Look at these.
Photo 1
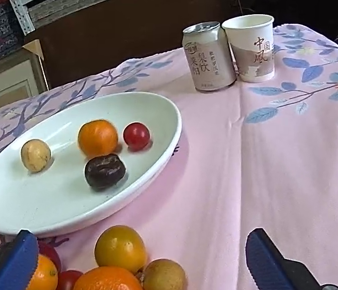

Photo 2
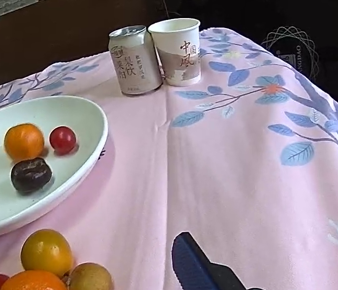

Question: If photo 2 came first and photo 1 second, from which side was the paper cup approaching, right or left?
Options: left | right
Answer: left

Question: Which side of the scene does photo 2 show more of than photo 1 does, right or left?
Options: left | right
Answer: right

